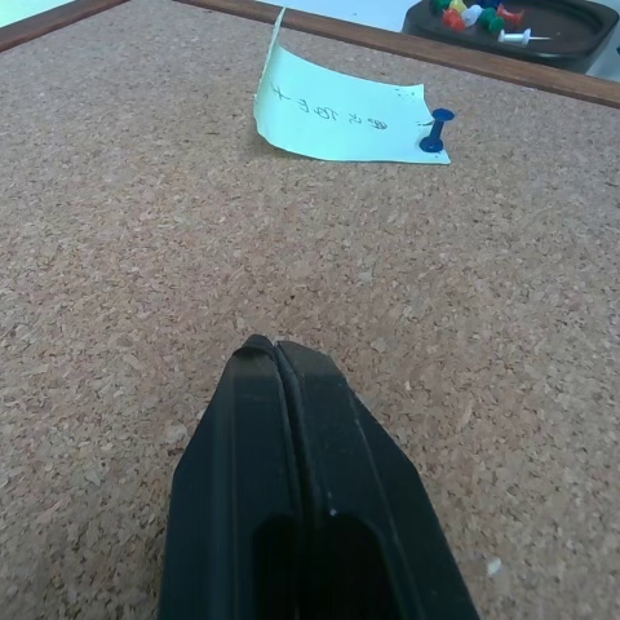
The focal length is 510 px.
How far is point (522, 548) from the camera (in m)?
0.09
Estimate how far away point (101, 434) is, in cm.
9.8
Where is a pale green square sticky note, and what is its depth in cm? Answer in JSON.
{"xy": [344, 115], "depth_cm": 18.4}
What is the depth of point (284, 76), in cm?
18.6
